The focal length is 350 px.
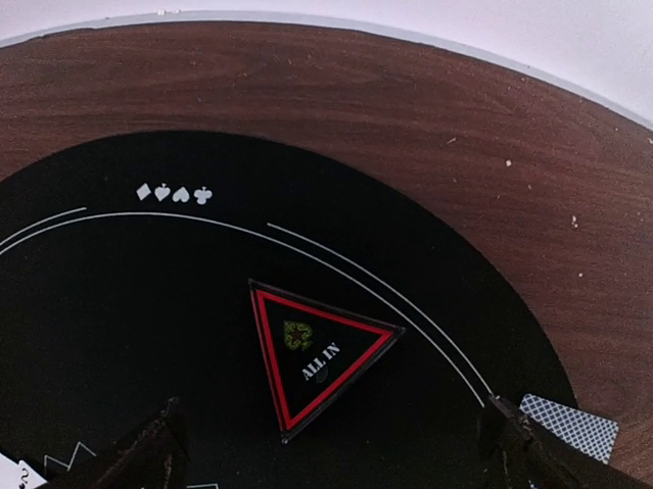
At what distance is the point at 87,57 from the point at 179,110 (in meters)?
0.11

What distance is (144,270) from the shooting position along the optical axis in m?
0.15

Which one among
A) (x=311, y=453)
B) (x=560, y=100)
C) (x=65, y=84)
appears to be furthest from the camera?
(x=560, y=100)

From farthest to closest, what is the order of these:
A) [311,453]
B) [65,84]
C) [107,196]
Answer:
1. [65,84]
2. [107,196]
3. [311,453]

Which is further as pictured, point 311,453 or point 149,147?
point 149,147

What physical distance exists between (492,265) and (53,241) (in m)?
0.23

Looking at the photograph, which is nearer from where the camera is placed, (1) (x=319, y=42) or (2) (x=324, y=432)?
(2) (x=324, y=432)

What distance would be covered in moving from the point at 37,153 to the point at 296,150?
0.558 ft

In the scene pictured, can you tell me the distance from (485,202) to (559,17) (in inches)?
7.22

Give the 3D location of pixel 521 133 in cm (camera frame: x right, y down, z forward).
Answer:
(13.2, -7.5, 20.2)

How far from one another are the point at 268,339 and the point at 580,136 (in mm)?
266

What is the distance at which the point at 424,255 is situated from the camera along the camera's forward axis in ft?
0.53

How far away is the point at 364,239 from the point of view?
16.2 centimetres

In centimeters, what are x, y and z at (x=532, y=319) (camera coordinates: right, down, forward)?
(10.8, 3.9, 15.6)

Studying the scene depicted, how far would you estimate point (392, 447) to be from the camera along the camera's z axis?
13.2 cm

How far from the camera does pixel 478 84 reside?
0.21 m

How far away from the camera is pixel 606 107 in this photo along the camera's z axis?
23.4cm

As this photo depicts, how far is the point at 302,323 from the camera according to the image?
0.463 feet

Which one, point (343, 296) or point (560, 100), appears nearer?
point (343, 296)

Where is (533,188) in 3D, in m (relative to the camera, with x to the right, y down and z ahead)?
(0.129, -0.035, 0.187)

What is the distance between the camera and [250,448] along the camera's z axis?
0.414 ft

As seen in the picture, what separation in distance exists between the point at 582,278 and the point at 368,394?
0.485ft

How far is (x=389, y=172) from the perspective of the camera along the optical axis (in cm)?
17.9
